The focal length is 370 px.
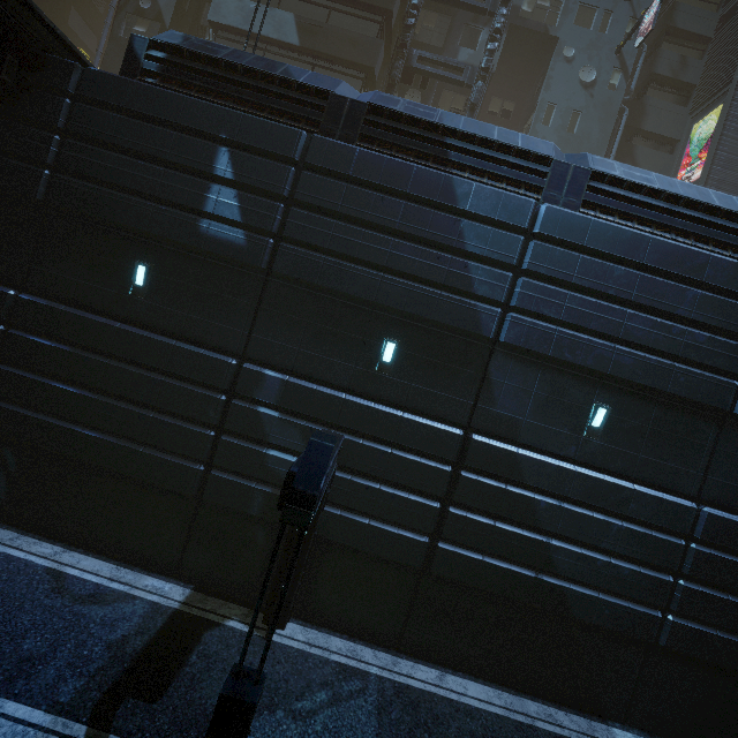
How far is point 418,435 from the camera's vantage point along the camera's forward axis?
917cm

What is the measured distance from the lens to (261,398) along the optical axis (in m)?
9.25

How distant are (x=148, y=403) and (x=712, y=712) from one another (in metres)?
16.2

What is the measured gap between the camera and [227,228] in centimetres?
923

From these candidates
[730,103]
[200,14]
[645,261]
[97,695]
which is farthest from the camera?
[200,14]

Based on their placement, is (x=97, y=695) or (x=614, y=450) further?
(x=614, y=450)

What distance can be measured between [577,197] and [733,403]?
253 inches

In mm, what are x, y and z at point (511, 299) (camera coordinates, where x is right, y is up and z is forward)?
(3549, 1738, 9195)

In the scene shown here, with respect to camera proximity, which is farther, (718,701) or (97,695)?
(718,701)

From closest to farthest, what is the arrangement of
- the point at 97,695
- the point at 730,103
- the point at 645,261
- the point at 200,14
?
the point at 97,695
the point at 645,261
the point at 730,103
the point at 200,14

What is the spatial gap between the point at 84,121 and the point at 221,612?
12675mm

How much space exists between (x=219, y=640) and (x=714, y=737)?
12488 mm

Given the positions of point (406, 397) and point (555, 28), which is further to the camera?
point (555, 28)

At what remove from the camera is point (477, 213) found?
358 inches

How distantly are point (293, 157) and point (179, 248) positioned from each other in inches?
146

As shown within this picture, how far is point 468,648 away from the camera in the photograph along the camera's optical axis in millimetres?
9406

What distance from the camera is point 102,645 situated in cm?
726

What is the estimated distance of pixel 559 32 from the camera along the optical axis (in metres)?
21.4

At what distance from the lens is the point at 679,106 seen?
22.7 meters

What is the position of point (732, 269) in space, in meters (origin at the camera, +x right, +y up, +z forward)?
(8.84, 2.42, 8.97)

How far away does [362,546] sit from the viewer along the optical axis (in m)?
9.23

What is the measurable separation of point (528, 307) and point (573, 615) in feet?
25.2

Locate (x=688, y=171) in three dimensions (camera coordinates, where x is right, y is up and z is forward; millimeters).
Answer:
(33278, 20567, 38375)
